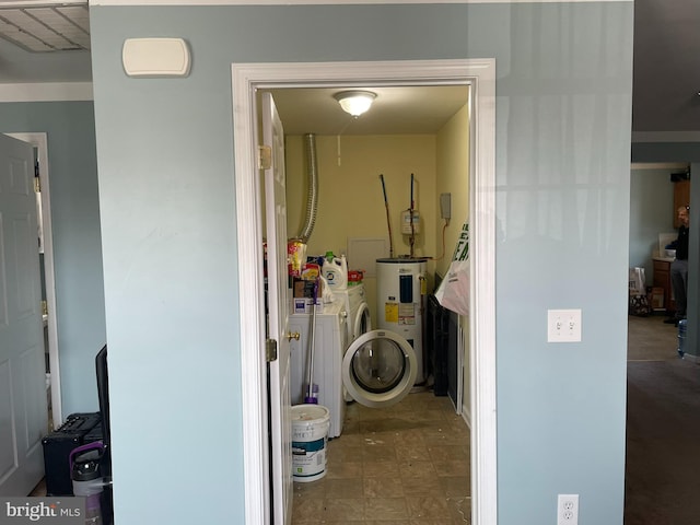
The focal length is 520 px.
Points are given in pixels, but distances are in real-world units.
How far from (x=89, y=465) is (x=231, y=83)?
183 centimetres

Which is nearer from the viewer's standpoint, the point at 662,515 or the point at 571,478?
the point at 571,478

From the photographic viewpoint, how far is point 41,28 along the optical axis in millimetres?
2168

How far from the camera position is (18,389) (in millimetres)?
2820

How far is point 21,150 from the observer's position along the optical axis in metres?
2.89

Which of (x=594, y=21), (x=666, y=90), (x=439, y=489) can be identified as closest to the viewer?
(x=594, y=21)

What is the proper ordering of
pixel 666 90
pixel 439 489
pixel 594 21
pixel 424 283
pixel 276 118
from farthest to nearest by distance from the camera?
pixel 424 283, pixel 666 90, pixel 439 489, pixel 276 118, pixel 594 21

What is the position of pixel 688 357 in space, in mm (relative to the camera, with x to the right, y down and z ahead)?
(3557, 994, 5488)

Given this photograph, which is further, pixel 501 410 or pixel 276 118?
pixel 276 118

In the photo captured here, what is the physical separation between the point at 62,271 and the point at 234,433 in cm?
190

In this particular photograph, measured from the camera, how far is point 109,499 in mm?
2422

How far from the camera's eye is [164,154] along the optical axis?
71.2 inches

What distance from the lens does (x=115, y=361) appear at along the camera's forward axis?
1.85 metres

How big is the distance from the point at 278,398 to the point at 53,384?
1868 millimetres

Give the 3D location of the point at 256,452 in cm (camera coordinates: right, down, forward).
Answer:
(-34, 68, 187)

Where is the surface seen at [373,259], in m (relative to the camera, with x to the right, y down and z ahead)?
(0.24, -0.03, 5.23)

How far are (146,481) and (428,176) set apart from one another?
12.9ft

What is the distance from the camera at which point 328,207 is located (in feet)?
17.0

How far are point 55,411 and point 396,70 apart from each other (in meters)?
2.85

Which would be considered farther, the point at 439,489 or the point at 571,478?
the point at 439,489

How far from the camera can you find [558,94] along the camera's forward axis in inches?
71.0

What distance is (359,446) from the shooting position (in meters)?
3.43

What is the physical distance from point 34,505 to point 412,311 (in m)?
3.09
